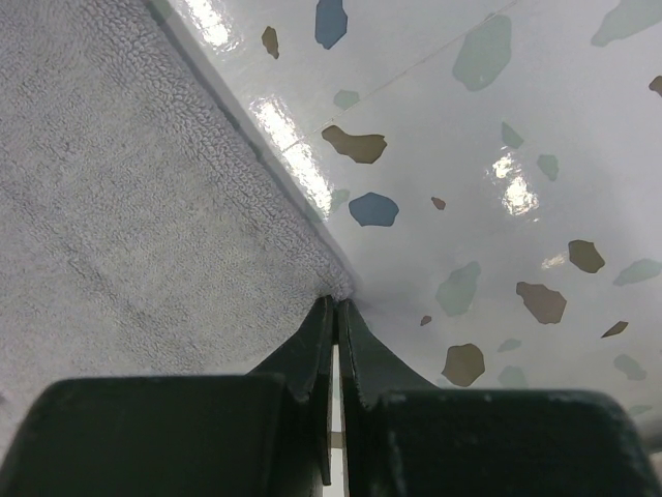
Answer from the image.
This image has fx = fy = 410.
Question: Please tell me the depth of point column 593, row 146 as seen from the camera.
Answer: Roughly 0.113 meters.

Question: Please tell me the depth of point column 561, row 61 as seen from the camera.
Answer: Roughly 0.105 meters.

Question: Please tell me the depth of point column 305, row 142 as seen from the camera.
Answer: Roughly 0.126 meters.

Question: Please tell me the depth of point column 6, row 368 as seen from the camera.
Answer: Roughly 0.181 meters.

